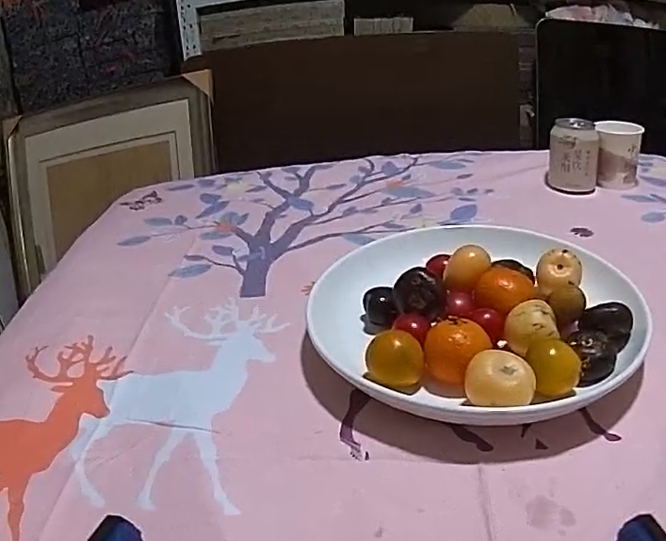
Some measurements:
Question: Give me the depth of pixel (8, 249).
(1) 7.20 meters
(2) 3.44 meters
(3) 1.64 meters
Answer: 3

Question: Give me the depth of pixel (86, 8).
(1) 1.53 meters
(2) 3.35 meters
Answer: 1

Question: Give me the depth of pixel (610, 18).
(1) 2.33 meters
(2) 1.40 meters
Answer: 2

